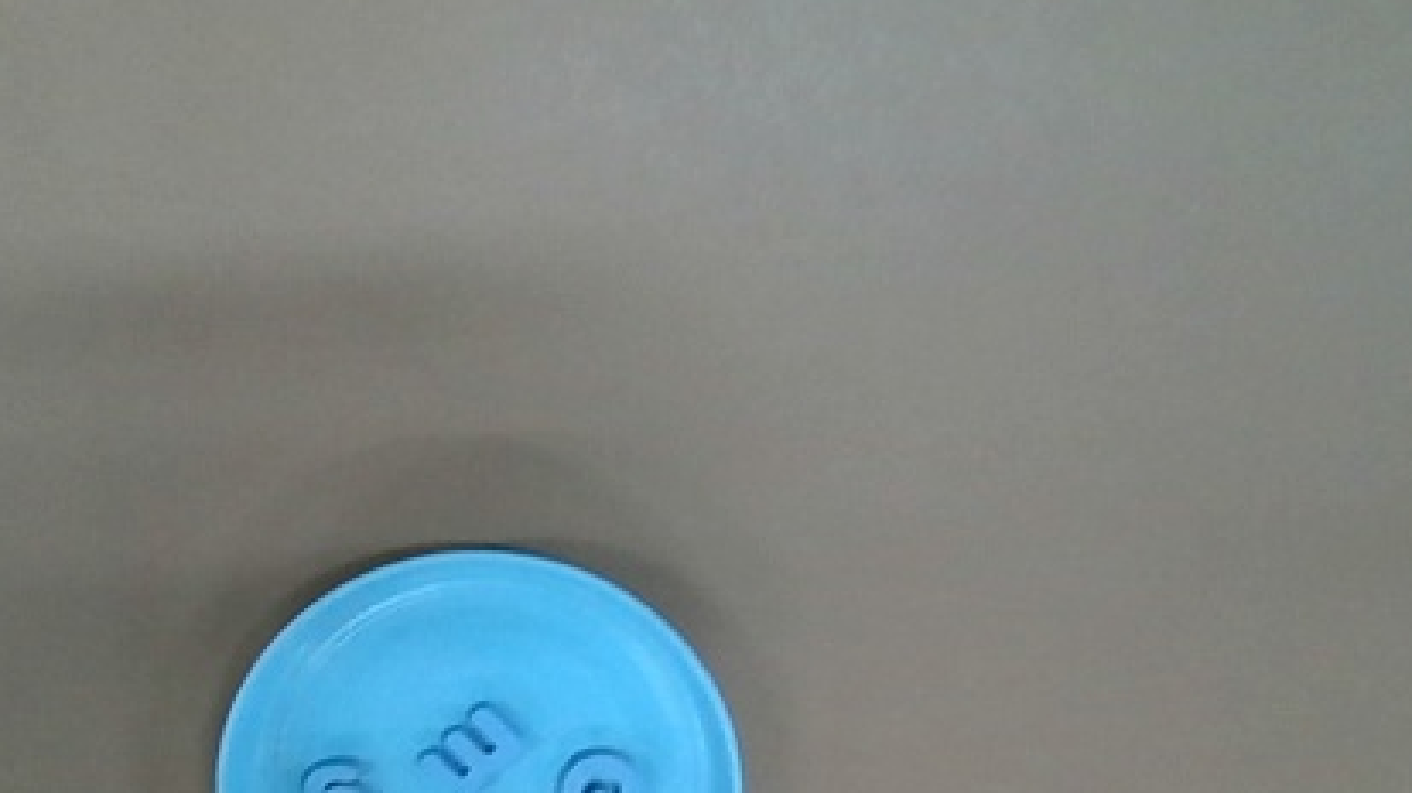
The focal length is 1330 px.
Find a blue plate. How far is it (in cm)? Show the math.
Pixel: (476, 763)
Endpoints: (217, 787), (740, 787)
Span in the image = 740 − 217 = 523 px
True span ≈ 19.7 cm
Distance from the camera = focal length × true span ÷ span in the image = 1330 × 19.7 ÷ 523 = 50.1 cm
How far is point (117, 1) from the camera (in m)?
0.435
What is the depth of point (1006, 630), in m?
0.513
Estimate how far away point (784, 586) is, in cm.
50.5
